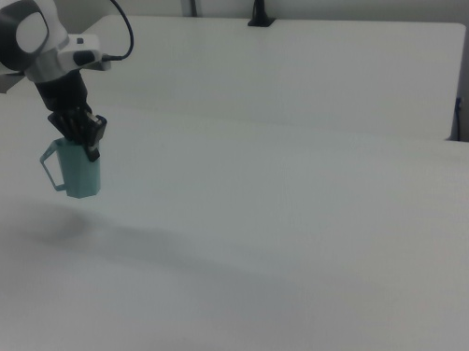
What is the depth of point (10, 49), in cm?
76.1
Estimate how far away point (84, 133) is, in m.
0.97
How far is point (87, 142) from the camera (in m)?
0.98
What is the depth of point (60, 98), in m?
0.91
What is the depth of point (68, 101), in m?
0.92
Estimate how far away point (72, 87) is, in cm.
91.0
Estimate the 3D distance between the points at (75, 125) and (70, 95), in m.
0.07
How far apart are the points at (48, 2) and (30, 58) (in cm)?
10.5
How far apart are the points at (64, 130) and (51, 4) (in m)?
0.24
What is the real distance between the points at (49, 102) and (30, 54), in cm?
14.7
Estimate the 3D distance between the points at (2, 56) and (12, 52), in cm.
1.4
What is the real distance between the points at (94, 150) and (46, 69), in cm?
18.7
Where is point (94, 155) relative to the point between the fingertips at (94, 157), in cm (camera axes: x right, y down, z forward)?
0.3, -0.4, -1.9
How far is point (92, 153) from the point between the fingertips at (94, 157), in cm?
2.0
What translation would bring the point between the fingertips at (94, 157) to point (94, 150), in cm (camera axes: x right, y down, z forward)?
0.3, -1.2, -2.3
